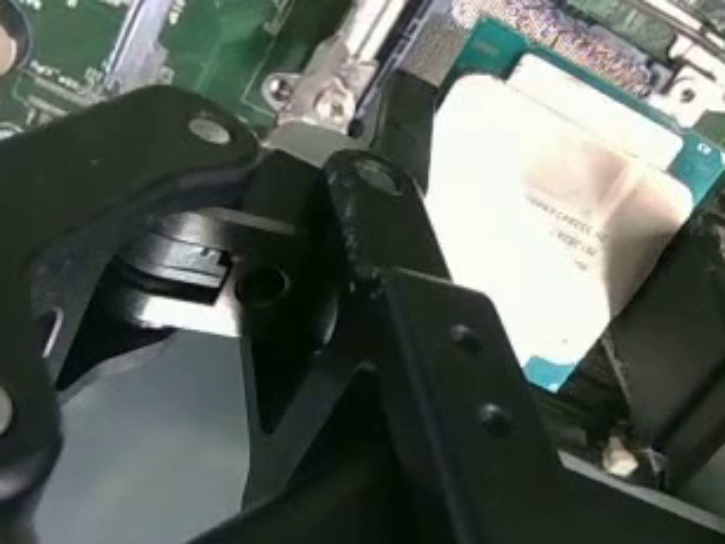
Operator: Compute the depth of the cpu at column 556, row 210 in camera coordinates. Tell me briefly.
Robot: Depth: 142 mm.
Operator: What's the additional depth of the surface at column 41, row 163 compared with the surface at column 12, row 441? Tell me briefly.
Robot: 26 mm, approximately.
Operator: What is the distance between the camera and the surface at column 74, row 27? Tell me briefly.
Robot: Roughly 226 mm.
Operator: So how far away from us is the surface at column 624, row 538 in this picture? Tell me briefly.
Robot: 82 mm or so.
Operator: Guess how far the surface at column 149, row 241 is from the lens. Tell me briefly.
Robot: Depth: 104 mm.
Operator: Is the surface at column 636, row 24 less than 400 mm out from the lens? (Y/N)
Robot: Y
